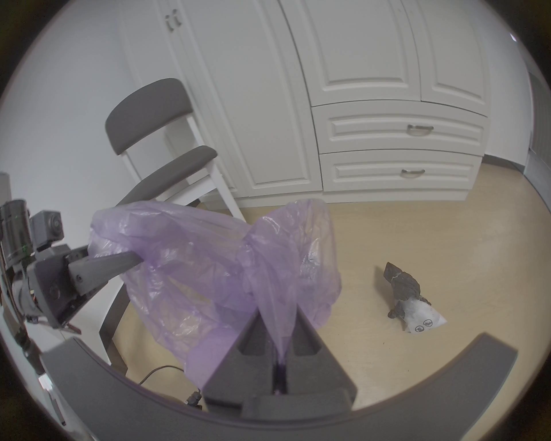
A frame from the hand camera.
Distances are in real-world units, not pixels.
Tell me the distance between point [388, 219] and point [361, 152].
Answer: 0.303 metres.
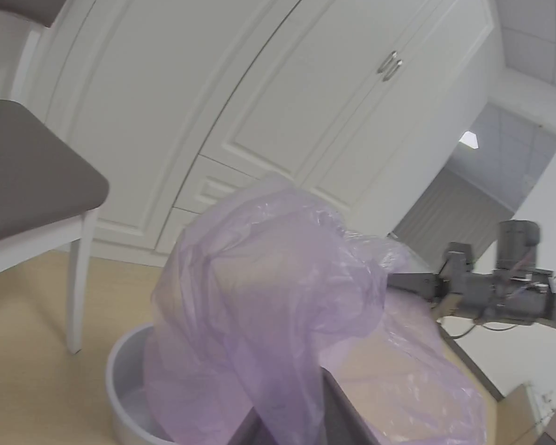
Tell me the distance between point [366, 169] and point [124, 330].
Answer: 1.062 metres.
